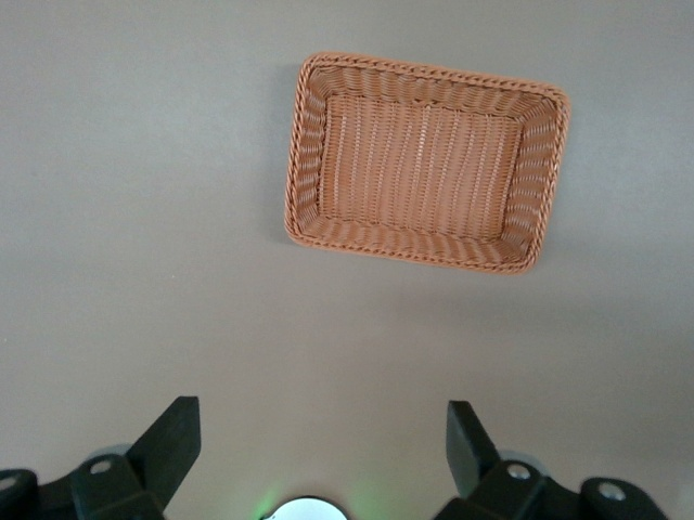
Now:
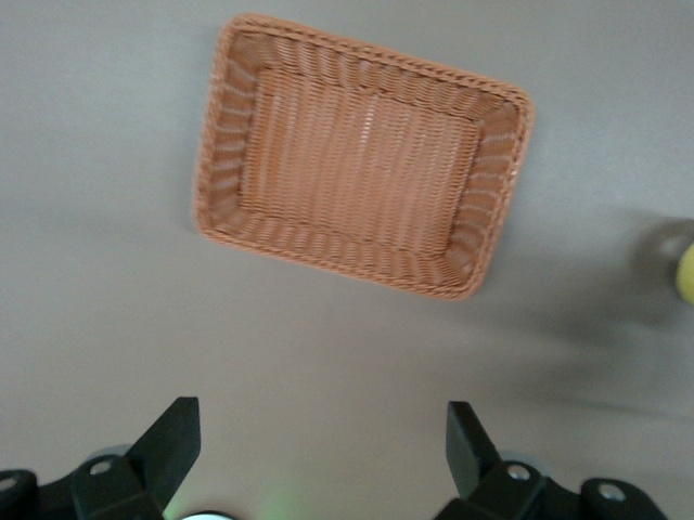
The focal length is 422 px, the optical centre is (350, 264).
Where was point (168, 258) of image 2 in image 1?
[258, 266]
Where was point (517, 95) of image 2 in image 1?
[554, 92]
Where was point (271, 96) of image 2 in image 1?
[340, 117]
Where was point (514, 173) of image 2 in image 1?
[558, 158]
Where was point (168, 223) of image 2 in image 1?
[257, 236]
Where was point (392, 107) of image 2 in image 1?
[442, 115]
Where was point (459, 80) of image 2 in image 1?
[502, 85]
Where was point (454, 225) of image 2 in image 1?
[507, 211]
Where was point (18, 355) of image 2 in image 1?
[133, 366]
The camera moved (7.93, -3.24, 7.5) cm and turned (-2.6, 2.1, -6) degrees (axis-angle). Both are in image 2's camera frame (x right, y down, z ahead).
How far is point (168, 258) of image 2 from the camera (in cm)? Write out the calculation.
Match in image 1: (258, 266)
Lens distortion: small
Corrected for the turn = (258, 266) rotated by (2.6, -2.1, 6) degrees = (243, 236)
Shift in x = 243 - 168 = 75 px
Pixels from centre = 243 - 350 = -107 px
Depth = (focal length × move right - pixels from centre × move ahead) / shift = (422 × 7.93 - (-107) × 7.5) / 75 = (3346.46 - (-802.5)) / 75 = 4148.96 / 75 = 55.3 cm
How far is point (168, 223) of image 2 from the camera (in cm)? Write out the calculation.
Match in image 1: (257, 236)
Lens distortion: small
Corrected for the turn = (257, 236) rotated by (2.6, -2.1, 6) degrees = (245, 206)
Shift in x = 245 - 168 = 77 px
Pixels from centre = 245 - 350 = -105 px
Depth = (focal length × move right - pixels from centre × move ahead) / shift = (422 × 7.93 - (-105) × 7.5) / 77 = (3346.46 - (-787.5)) / 77 = 4133.96 / 77 = 53.7 cm
